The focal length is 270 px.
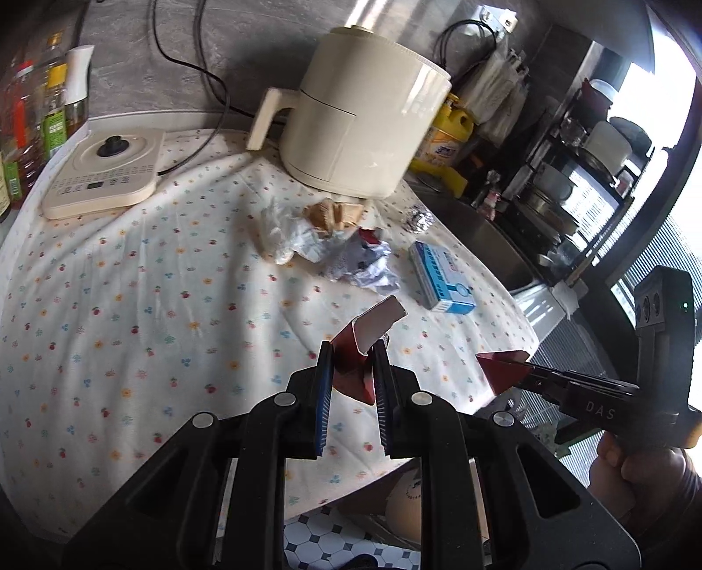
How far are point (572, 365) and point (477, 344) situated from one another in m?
0.763

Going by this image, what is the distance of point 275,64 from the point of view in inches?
14.64

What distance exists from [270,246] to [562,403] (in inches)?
10.75

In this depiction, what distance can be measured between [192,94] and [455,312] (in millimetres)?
569

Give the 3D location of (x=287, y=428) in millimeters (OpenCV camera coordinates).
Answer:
(-18, 42, 67)

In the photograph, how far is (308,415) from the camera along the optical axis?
0.071m

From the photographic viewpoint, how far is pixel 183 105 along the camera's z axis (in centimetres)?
35.0

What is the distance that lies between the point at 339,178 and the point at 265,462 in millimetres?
378

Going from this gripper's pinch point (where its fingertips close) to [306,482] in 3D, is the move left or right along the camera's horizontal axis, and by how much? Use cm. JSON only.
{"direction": "left", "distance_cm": 2.9}

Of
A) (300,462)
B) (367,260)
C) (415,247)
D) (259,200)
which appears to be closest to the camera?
(300,462)

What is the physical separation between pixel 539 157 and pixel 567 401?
0.848 meters

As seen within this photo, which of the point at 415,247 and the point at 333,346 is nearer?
the point at 333,346

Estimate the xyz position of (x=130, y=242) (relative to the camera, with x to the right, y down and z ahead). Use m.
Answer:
(-0.222, -0.039, 0.204)

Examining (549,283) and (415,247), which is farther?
(549,283)

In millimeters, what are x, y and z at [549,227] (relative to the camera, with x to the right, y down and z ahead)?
(536, -144, 571)

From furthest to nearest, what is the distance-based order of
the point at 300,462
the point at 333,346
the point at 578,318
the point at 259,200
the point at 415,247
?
the point at 578,318 > the point at 415,247 > the point at 259,200 > the point at 300,462 > the point at 333,346

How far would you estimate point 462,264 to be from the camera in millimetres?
402

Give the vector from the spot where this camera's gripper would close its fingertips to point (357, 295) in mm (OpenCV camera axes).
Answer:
(7, -20, 149)

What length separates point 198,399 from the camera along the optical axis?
151mm

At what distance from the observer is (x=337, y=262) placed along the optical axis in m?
0.260

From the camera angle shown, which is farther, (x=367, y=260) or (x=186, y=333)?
(x=367, y=260)

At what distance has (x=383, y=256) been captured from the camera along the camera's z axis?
10.32 inches

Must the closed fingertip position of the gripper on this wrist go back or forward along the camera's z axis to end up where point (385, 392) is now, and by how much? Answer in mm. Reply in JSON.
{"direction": "back", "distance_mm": 49}

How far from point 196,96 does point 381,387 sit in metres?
0.546

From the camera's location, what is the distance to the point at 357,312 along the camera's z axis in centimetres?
26.3

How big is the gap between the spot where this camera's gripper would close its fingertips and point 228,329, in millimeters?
116

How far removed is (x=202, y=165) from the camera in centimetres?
32.2
